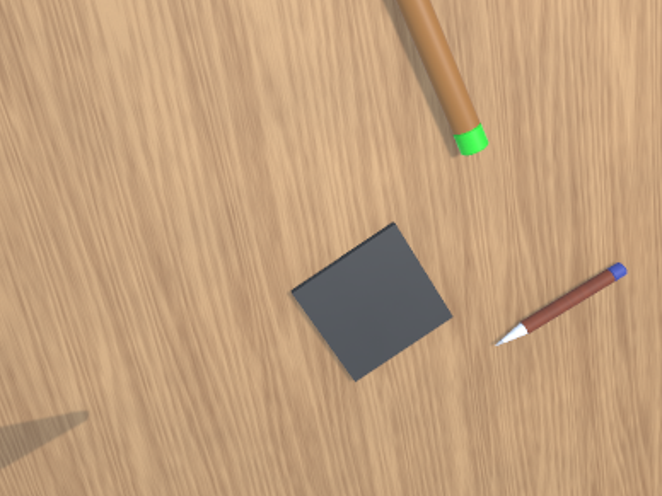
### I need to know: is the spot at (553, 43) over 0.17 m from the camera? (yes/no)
yes

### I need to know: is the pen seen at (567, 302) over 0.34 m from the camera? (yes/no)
yes

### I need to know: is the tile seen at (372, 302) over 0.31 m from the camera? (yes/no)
yes

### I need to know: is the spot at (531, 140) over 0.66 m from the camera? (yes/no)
no

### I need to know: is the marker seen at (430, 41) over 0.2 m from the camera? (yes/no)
yes

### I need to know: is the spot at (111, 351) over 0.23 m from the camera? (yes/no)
yes

